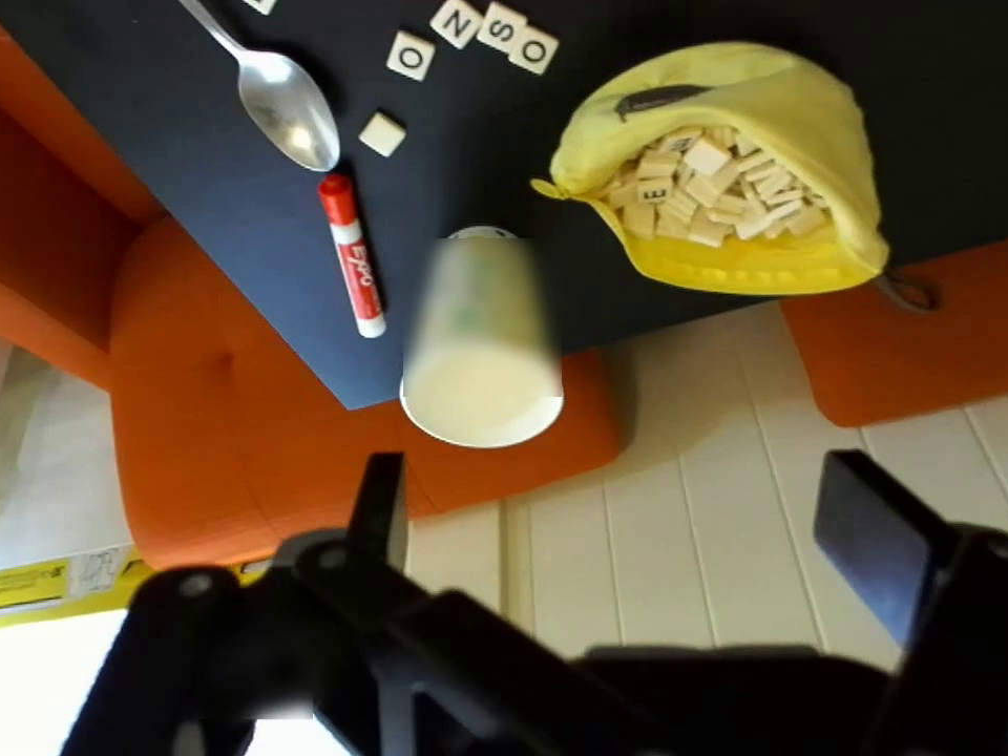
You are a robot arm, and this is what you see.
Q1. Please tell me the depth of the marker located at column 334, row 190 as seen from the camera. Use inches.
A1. 17 in

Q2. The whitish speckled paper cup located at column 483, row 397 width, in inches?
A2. 3 in

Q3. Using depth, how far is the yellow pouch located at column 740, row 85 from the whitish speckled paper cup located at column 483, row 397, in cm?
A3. 20 cm

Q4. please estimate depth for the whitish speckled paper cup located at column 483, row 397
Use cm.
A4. 42 cm

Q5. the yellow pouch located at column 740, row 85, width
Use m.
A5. 0.16 m

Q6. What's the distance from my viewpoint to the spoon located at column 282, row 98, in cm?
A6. 39 cm

